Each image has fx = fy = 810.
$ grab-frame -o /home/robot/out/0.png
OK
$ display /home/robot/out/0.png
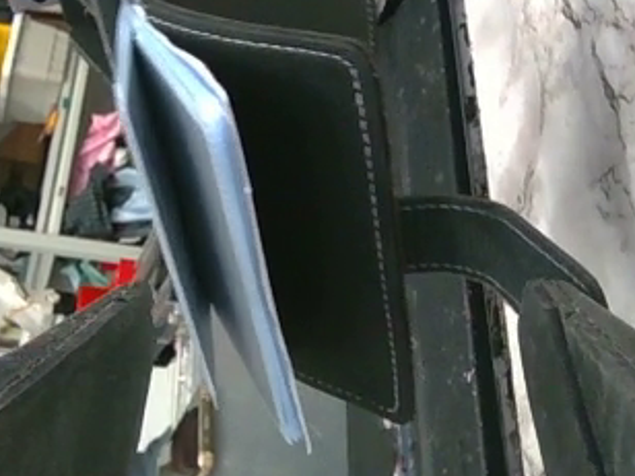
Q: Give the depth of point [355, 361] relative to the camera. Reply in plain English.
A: It's 20.7 cm away.
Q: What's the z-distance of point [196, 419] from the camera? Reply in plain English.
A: Roughly 70.8 cm from the viewpoint.
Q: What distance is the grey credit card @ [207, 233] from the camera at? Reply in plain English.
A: 18.0 cm or so.
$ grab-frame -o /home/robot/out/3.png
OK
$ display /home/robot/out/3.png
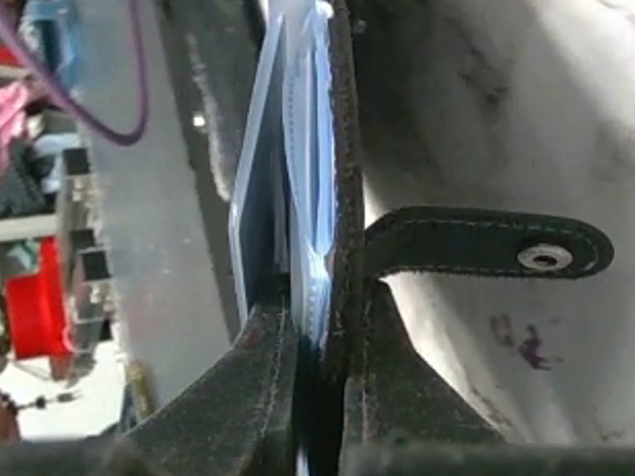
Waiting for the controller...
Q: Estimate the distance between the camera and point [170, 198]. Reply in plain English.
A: Depth: 51.0 cm.
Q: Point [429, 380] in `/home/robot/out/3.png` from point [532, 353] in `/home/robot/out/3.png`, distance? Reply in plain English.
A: About 9.0 cm, straight-line.
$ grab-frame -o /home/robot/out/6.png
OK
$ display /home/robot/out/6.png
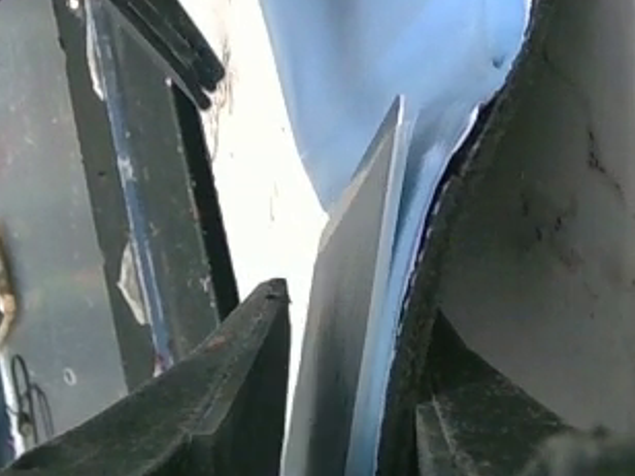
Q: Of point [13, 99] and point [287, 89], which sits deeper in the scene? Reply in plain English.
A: Point [13, 99] sits farther back.
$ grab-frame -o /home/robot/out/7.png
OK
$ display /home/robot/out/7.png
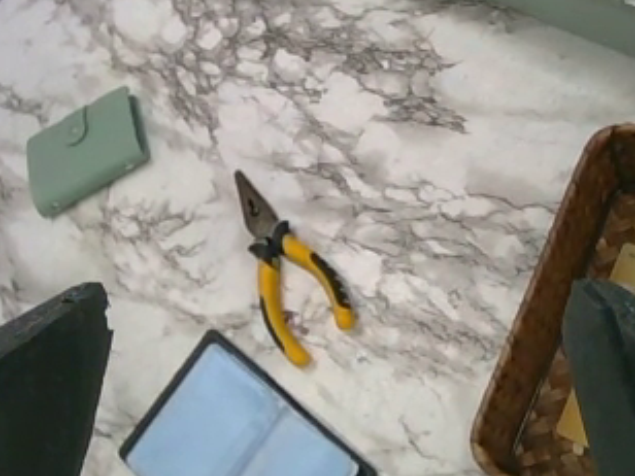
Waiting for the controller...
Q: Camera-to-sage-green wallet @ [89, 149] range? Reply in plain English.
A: Around 66.9 cm.
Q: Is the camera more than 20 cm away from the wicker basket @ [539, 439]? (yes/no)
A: Yes
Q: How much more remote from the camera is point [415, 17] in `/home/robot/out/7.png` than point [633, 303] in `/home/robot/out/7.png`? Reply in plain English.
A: Roughly 46.9 cm.
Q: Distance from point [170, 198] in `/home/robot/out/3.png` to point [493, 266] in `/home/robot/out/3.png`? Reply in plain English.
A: Around 38.7 cm.
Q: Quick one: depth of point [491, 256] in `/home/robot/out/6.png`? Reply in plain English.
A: 15.2 cm.
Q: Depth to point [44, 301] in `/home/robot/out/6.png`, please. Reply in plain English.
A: I'd say 55.1 cm.
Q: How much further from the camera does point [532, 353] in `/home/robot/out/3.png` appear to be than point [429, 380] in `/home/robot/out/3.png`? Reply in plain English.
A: Point [532, 353] in `/home/robot/out/3.png` sits 8.3 cm further back.
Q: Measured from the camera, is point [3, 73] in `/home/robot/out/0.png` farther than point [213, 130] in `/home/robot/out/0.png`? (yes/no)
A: Yes
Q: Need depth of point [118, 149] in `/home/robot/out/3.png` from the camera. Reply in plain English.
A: I'd estimate 67.1 cm.
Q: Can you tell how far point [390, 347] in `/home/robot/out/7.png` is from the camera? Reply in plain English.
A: It's about 50.5 cm away.
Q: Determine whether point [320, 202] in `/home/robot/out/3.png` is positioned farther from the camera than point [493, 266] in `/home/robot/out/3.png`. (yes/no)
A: No
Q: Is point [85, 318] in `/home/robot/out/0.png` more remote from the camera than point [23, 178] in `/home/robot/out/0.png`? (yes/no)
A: No
